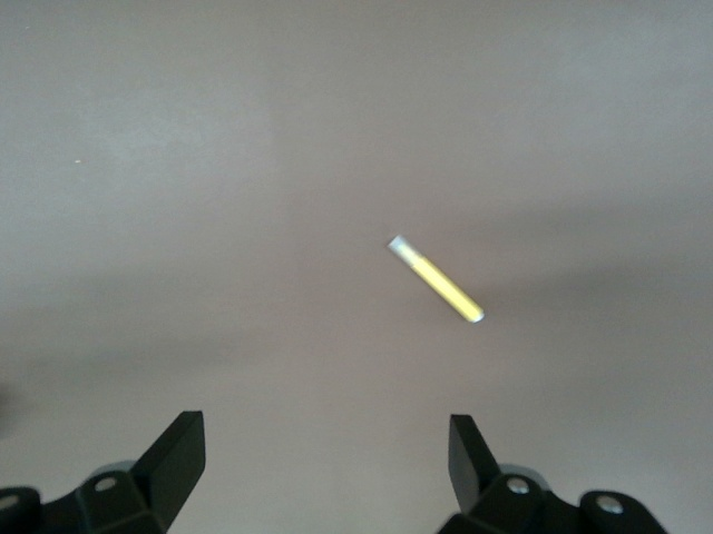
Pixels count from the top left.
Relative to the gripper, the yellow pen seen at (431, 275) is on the right.
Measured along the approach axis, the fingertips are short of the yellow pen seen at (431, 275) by 31.1 cm.
